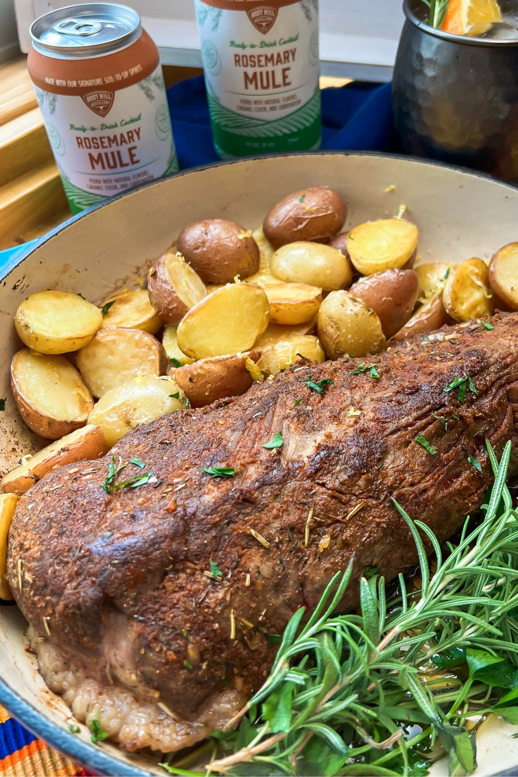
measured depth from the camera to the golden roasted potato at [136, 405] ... 15in
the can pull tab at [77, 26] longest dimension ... 1in
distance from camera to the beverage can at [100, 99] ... 17in
